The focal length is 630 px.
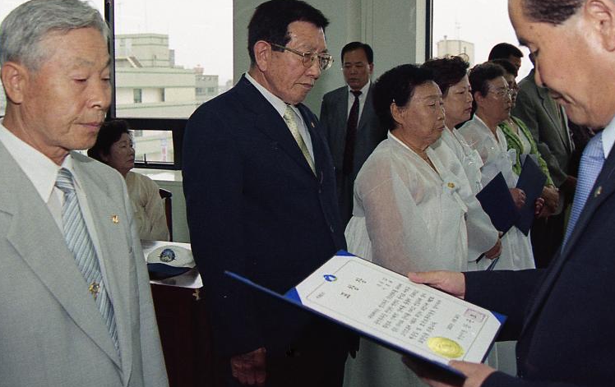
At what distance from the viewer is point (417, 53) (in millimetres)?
6399

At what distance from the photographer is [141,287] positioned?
1.62m

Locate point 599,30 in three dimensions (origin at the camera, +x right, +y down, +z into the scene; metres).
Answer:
(0.42, -0.23, 0.89)

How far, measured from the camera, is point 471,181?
306 centimetres

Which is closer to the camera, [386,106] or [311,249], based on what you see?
[311,249]

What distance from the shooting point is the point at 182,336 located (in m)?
2.70

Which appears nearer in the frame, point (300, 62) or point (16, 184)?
point (16, 184)

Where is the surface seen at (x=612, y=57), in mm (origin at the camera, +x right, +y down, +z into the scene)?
(443, -198, 902)

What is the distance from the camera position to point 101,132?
12.7ft

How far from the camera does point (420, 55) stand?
21.3 ft

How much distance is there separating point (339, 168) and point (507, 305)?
3.83 m

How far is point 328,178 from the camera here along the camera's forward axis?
2163 millimetres

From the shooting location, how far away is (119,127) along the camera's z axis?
3.85 metres

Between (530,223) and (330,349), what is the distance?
1554 millimetres

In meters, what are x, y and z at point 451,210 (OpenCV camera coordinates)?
(0.55, 0.06, 2.39)

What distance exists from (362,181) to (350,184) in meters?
2.73

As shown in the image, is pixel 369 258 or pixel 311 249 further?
pixel 369 258

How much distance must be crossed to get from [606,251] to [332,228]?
48.3 inches

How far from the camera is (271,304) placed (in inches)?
76.6

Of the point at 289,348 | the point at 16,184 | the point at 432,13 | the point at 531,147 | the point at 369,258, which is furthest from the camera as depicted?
the point at 432,13

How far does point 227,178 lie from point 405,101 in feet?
3.12

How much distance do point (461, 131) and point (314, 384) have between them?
188 cm

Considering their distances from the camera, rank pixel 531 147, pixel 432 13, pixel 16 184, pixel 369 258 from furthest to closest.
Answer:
pixel 432 13
pixel 531 147
pixel 369 258
pixel 16 184
